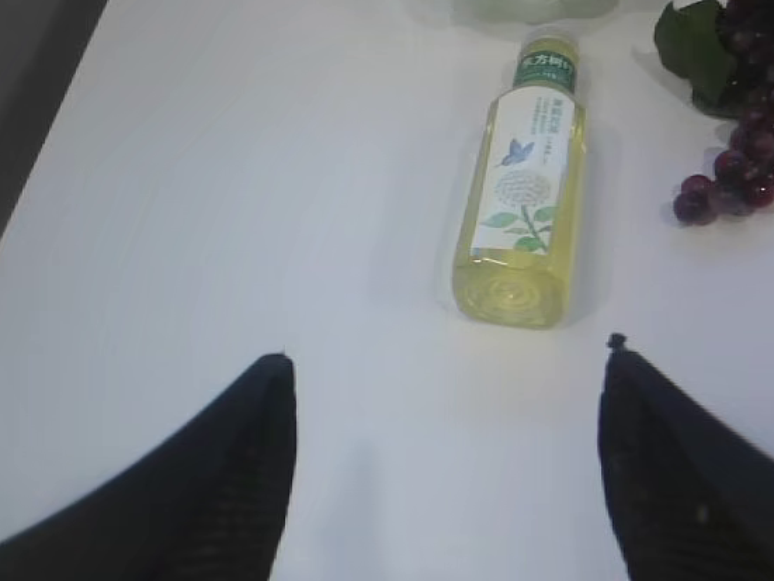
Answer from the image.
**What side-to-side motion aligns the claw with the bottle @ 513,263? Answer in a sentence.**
In the left-right direction, the bottle @ 513,263 is displaced from the claw by 3.5 centimeters right.

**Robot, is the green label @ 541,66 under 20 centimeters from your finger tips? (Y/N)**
N

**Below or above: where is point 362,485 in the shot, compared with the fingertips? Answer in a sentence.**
In the shot, point 362,485 is below the fingertips.

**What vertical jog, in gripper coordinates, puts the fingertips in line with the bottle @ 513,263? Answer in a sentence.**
In gripper coordinates, the vertical correction needed to align with the bottle @ 513,263 is 6.8 centimeters down.

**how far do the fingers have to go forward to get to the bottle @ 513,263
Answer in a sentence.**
Measured along the approach axis, the fingertips are short of the bottle @ 513,263 by 20.7 centimeters.

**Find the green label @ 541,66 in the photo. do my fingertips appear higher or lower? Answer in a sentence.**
The fingertips are lower in the photo.

